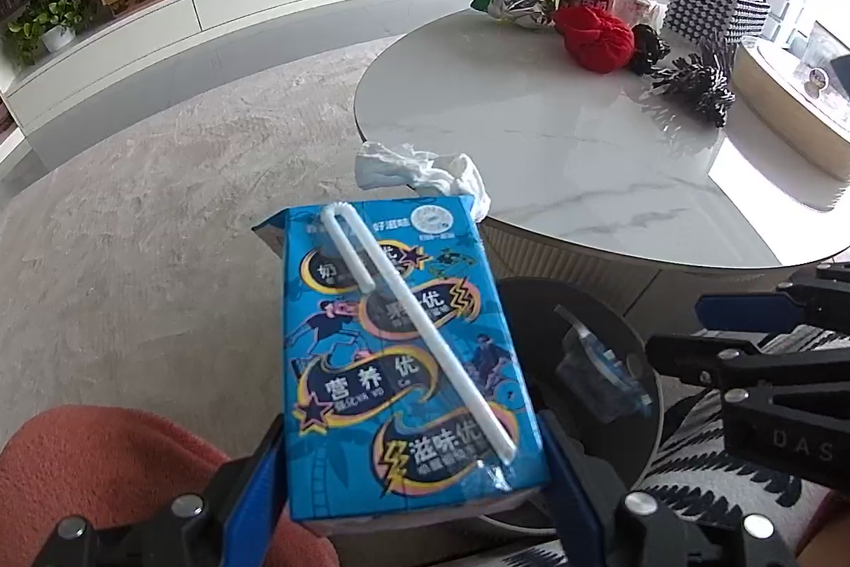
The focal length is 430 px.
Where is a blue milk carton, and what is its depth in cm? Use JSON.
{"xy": [383, 444], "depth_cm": 9.7}
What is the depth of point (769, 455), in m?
0.082
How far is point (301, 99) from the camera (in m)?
0.995
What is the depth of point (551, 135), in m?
0.308
